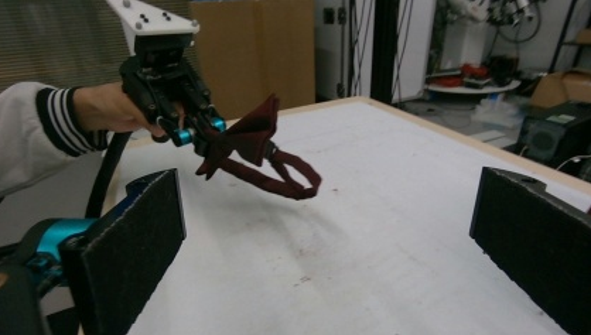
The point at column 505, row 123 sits 85 inches from the camera.
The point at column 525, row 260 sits 3 inches from the camera.
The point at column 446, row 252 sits 11 inches from the camera.
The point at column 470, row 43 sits 102 inches from the camera.
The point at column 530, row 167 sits 16 inches from the camera.
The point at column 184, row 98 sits 13 inches from the camera.
